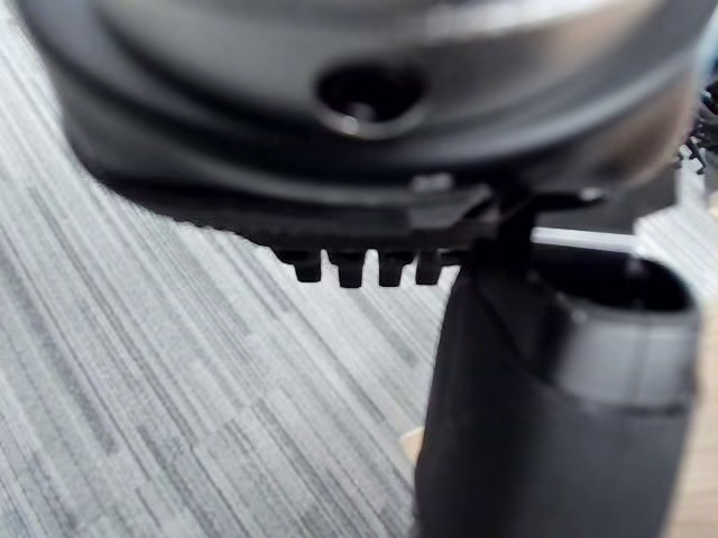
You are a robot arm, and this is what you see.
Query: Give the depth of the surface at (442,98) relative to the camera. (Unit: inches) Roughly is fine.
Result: Approximately 2 inches.
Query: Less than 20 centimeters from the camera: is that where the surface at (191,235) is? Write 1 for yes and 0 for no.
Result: 0
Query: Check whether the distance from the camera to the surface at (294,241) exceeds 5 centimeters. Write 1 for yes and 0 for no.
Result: 1
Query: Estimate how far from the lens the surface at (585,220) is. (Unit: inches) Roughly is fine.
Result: Approximately 2 inches.
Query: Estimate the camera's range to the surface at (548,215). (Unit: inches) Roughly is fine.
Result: Approximately 2 inches.
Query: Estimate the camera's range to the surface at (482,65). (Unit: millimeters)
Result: Approximately 42 millimeters.
